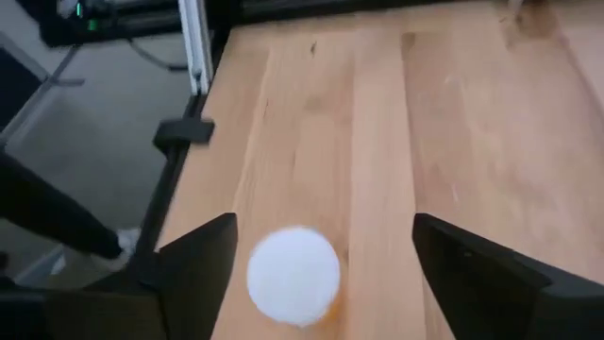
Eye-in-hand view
- Work out how far the spot at pixel [315, 219] is from the spot at pixel [406, 319].
A: 88 millimeters B: 62 millimeters
- A: 88 millimeters
- Which of these two is further from the camera: the spot at pixel [108, 127], the spot at pixel [569, 269]?
A: the spot at pixel [569, 269] B: the spot at pixel [108, 127]
- B: the spot at pixel [108, 127]
- The spot at pixel [315, 219] closer than 98 millimeters to the lens?
A: Yes B: No
- B: No
